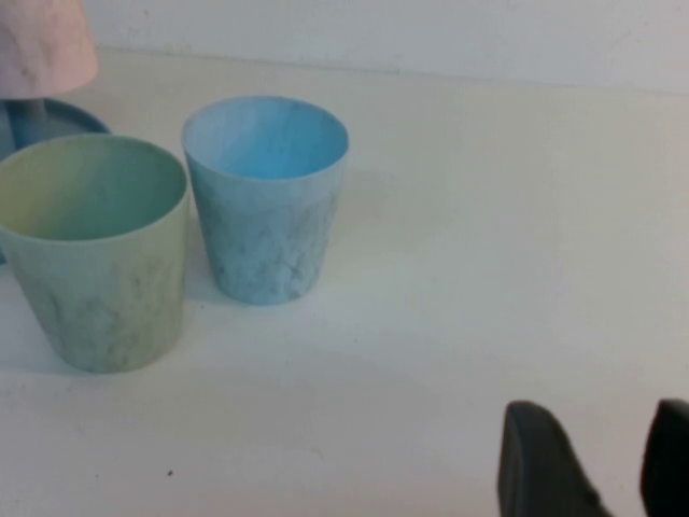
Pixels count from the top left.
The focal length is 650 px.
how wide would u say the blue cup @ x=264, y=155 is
Approximately 6.9 cm.
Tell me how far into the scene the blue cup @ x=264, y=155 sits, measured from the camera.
Approximately 34.9 cm.
